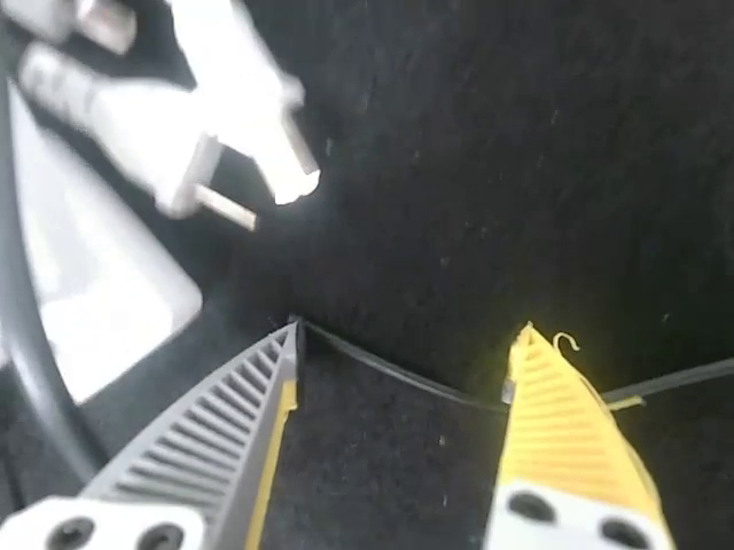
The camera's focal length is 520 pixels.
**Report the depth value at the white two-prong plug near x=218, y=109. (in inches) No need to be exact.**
~4 in

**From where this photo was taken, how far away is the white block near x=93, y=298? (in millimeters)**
~95 mm

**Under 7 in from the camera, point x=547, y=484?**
Yes

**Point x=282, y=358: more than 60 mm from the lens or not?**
Yes

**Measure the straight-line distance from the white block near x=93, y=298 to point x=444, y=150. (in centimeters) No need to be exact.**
~7 cm

